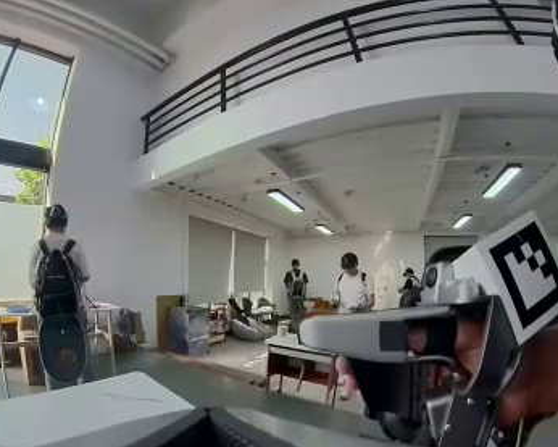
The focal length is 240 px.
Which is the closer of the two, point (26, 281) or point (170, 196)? Going with point (26, 281).
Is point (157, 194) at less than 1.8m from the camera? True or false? false
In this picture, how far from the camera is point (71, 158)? The camera is 2.50m from point (71, 158).
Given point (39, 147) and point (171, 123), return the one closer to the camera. I'd say point (39, 147).
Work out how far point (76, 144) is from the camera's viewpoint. It's 2.59m away.
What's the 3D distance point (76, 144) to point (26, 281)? Best guess: 1.95m.
